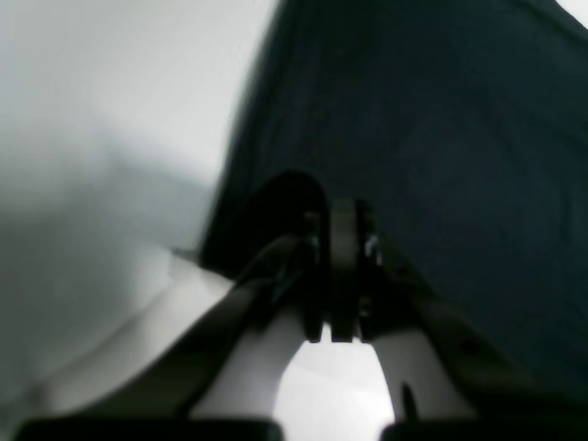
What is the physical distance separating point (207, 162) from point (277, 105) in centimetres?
5.5

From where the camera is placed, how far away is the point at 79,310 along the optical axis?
153 millimetres

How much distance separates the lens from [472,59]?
25.9 centimetres

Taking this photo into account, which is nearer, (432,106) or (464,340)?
(464,340)

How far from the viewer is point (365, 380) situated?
18.7 cm

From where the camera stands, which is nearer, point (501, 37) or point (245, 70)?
point (245, 70)

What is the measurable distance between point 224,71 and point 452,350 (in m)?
0.182

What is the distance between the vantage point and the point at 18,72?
159 millimetres

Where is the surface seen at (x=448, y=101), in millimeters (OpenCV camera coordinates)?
(118, -91, 242)

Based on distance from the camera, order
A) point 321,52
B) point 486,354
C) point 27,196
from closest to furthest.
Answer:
point 486,354 → point 27,196 → point 321,52

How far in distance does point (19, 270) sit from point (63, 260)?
0.015 metres

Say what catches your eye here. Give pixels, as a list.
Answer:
- T-shirt (487, 184)

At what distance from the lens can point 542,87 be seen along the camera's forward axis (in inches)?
10.93

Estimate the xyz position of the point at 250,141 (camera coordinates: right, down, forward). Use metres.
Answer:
(-0.023, -0.044, 0.189)

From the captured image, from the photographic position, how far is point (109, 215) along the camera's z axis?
0.162 m

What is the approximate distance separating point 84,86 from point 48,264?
8.2cm

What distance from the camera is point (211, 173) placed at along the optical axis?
17.7 centimetres

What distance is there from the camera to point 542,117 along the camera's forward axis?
0.877 ft
